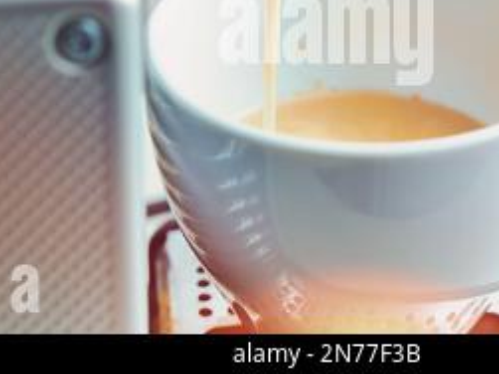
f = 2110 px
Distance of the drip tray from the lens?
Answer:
about 45.1 centimetres
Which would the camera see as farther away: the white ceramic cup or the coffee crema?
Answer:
the coffee crema
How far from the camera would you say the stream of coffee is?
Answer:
about 41.4 centimetres
